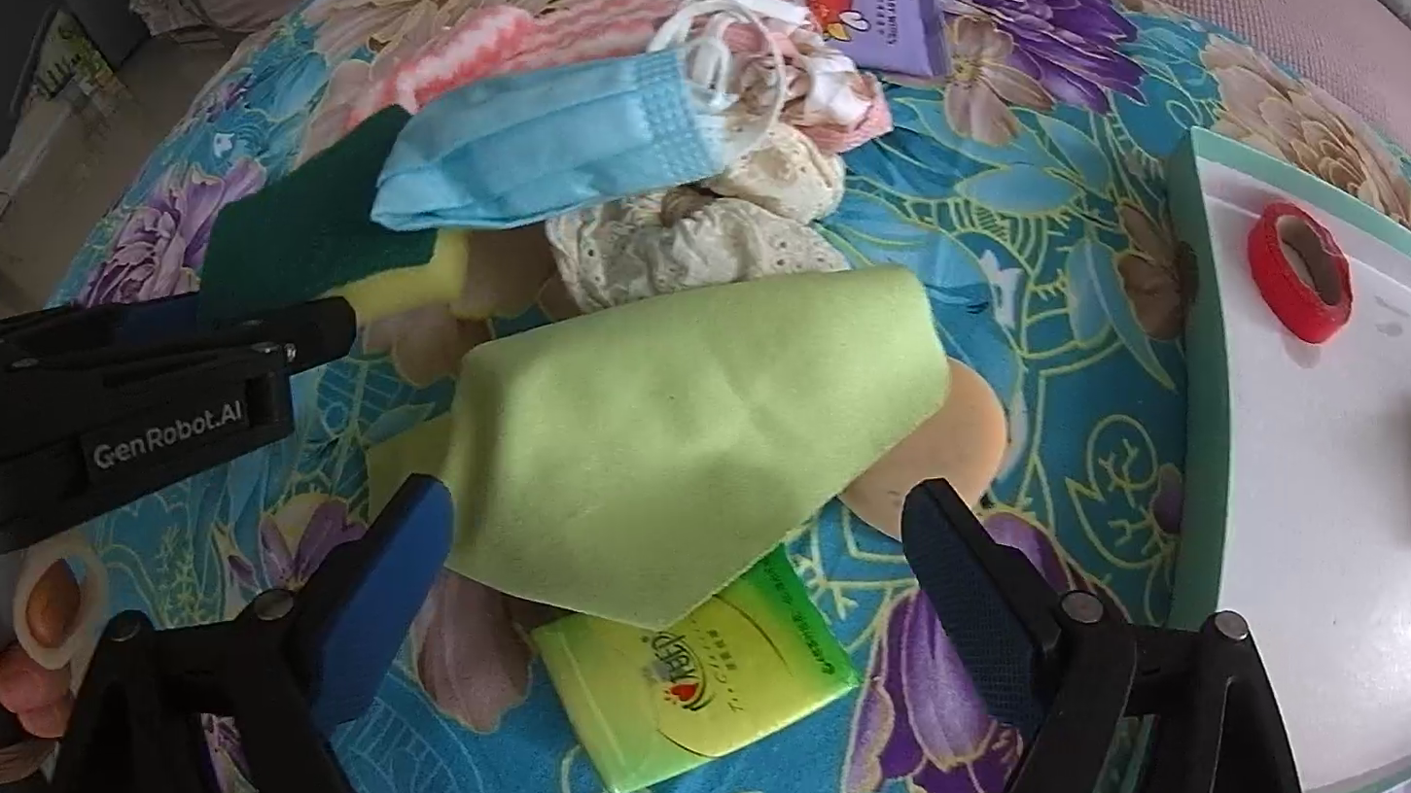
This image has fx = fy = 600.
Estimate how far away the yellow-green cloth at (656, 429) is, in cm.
13.6
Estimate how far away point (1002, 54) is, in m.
0.222
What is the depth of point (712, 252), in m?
0.149
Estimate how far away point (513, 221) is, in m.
0.139
